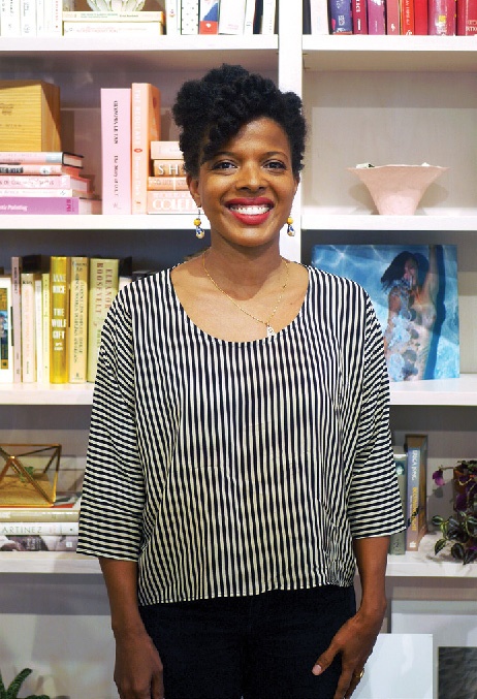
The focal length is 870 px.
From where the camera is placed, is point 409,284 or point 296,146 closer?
point 296,146

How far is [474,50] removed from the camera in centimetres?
177

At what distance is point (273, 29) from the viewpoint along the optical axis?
1787 mm

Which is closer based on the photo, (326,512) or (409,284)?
(326,512)

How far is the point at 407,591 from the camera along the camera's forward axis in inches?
84.4

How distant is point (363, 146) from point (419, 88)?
0.18 m

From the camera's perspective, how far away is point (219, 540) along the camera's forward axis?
4.14 ft

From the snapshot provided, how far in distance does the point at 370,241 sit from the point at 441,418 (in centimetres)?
46

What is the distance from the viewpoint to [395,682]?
1.86m

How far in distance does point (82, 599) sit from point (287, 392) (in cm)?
116

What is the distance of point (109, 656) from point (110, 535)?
3.24ft

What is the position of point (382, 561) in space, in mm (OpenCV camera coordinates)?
(223, 328, 1354)

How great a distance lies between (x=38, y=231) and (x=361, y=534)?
3.74ft

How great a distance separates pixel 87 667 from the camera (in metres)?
2.19

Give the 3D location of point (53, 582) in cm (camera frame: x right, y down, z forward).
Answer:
(-46, 58, 219)

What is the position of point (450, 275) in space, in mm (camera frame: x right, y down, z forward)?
(478, -167, 1968)

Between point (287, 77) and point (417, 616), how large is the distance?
4.26ft

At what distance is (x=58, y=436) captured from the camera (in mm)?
2127

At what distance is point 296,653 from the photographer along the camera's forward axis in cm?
126

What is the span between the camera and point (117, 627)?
4.28 ft
